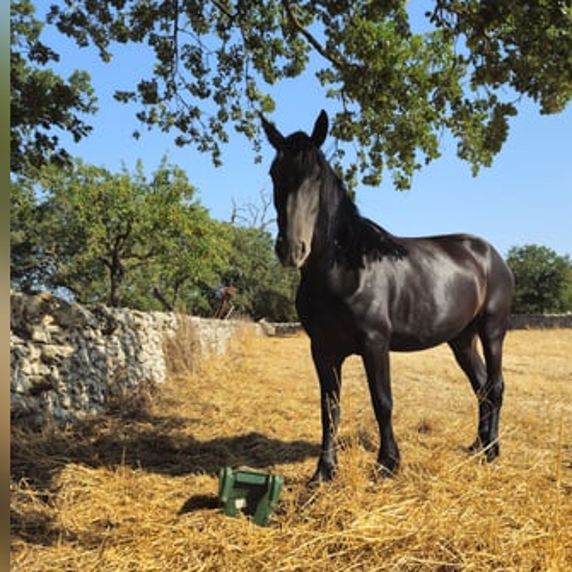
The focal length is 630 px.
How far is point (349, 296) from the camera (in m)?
3.501
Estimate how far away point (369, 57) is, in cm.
421.8
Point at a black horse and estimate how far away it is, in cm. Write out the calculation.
Location: (383, 296)
Edge pixels: (260, 118), (499, 449)
Size in the image = sqrt((499 - 260)**2 + (449 - 118)**2) = 408 px
Real size ~ 238.0 cm
Distance = focal length * real size / size in the image = 630 * 238.0 / 408 = 367.5 cm
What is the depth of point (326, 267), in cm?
344.3
